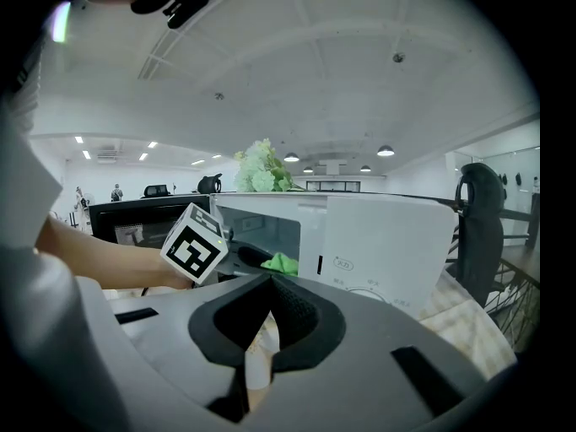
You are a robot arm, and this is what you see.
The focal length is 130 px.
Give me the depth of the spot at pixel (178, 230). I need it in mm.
130 mm
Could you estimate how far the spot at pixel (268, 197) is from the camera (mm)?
179 mm
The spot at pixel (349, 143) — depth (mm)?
4659 mm
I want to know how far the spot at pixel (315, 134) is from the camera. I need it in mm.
4518 mm
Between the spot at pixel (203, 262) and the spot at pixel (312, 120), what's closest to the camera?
the spot at pixel (203, 262)
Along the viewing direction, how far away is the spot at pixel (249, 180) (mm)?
271 mm
